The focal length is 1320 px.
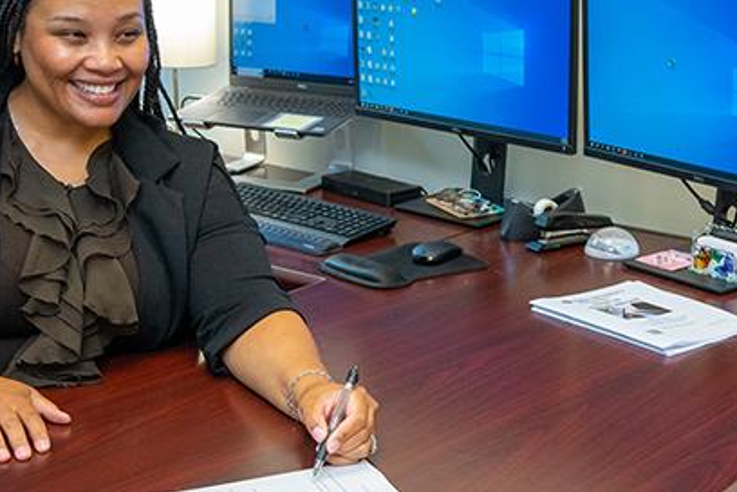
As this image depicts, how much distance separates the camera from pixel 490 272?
2.28 metres

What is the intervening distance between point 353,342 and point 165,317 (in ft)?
0.89

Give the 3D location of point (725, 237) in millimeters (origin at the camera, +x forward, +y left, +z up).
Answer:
(2239, -612, 14)

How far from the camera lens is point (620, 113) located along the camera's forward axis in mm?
2382

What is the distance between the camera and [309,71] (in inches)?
116

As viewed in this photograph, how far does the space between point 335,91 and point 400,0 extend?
1.06 ft

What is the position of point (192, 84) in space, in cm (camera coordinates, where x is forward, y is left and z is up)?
(349, 46, 42)

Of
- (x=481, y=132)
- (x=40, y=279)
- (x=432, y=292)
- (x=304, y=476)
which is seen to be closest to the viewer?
(x=304, y=476)

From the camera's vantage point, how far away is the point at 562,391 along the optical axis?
1735 millimetres

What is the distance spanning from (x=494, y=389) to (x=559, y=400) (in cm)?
9

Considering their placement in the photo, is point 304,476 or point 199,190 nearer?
point 304,476

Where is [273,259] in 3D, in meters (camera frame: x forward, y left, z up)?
(2.36, 0.17, -0.02)

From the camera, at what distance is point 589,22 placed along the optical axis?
2383 millimetres

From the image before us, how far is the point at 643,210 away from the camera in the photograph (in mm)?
2632

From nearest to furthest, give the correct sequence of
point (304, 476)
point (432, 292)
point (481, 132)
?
point (304, 476) → point (432, 292) → point (481, 132)

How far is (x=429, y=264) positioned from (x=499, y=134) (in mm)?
430

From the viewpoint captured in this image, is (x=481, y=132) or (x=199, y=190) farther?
(x=481, y=132)

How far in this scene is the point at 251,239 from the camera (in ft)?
6.37

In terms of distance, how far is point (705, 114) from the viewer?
222cm

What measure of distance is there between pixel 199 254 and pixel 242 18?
1.28 meters

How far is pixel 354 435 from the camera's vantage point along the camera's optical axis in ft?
4.98

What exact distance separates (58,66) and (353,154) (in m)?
1.33

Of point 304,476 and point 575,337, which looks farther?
point 575,337
